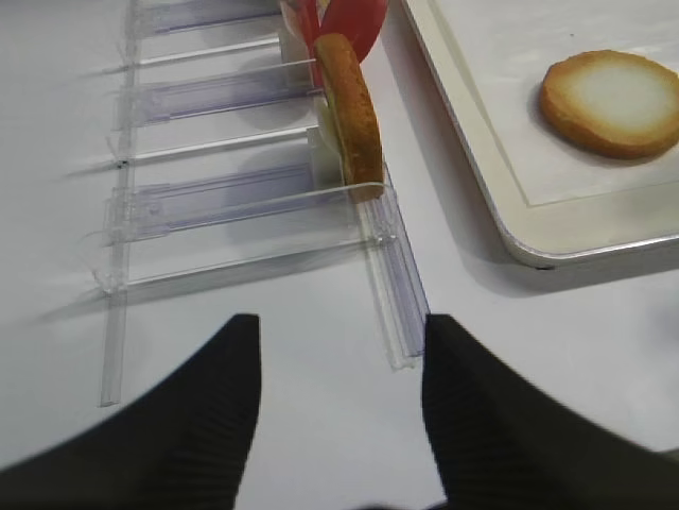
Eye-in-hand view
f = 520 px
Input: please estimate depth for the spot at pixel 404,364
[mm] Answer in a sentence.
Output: The spot at pixel 404,364 appears at a camera distance of 307mm.
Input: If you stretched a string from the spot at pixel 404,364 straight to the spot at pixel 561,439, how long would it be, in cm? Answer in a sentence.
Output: The distance from the spot at pixel 404,364 to the spot at pixel 561,439 is 24.4cm.
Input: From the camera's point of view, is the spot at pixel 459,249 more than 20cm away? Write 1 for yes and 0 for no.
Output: 1
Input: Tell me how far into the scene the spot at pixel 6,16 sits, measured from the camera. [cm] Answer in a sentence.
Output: In camera coordinates, the spot at pixel 6,16 has a depth of 50.0cm.
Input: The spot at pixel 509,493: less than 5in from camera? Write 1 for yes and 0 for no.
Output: 1
